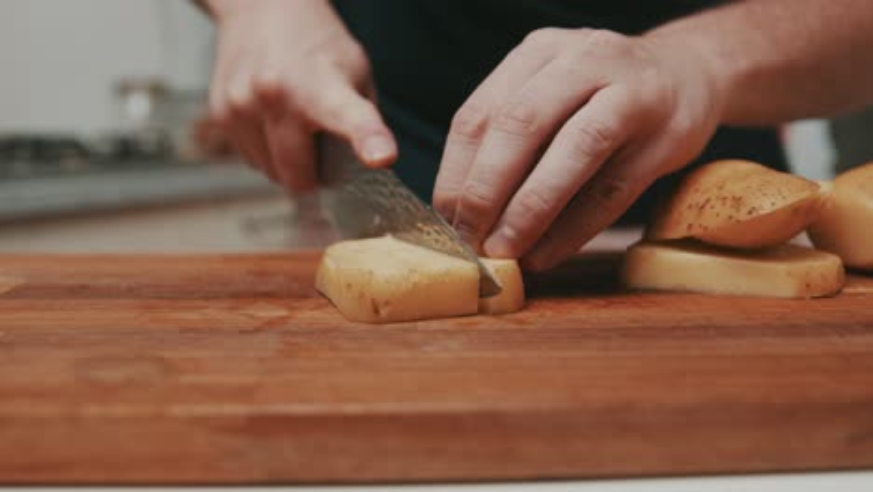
(1) What distance separates the potato slice at (734, 271) from the knife at (387, 207)? Measure in cm.
Solution: 14.8
(2) I'd like the distance from the camera to the knife. Measure in cm.
Solution: 54.5
(3) Along the viewing direction, how far away is the potato slice at (734, 271)? Measure in cm.
Solution: 51.0
(4) Along the viewing direction, how far away is the spot at pixel (469, 155)? Measure in cm.
Solution: 49.9
(5) Between the spot at pixel (689, 110) and the spot at pixel (426, 287), what's the distance? Measure in cm.
Solution: 13.5
(6) i need the depth for the spot at pixel (426, 287)
Measure in cm.
Solution: 46.6
